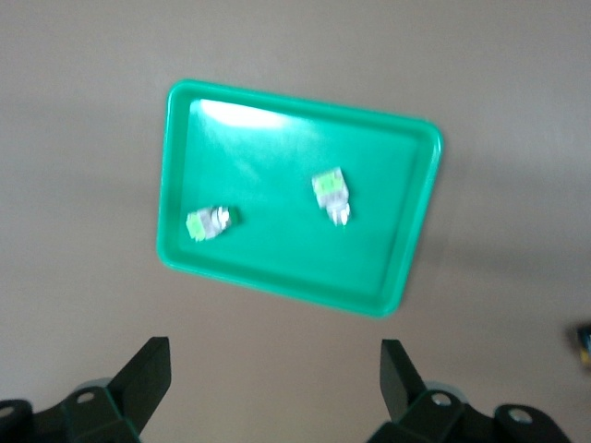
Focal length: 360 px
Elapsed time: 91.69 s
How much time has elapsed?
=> The elapsed time is 91.69 s.
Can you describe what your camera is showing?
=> A green rectangular tray holding two small white, green and silver objects sits on a plain greyish surface, with black gripper fingers at the bottom of the view.
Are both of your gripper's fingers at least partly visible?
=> Yes, parts of both fingers can be seen.
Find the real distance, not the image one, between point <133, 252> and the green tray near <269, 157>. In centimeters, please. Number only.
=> 25.3
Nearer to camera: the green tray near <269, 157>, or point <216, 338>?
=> green tray near <269, 157>
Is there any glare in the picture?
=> Yes, a bright reflection shows near the upper left of the tray.
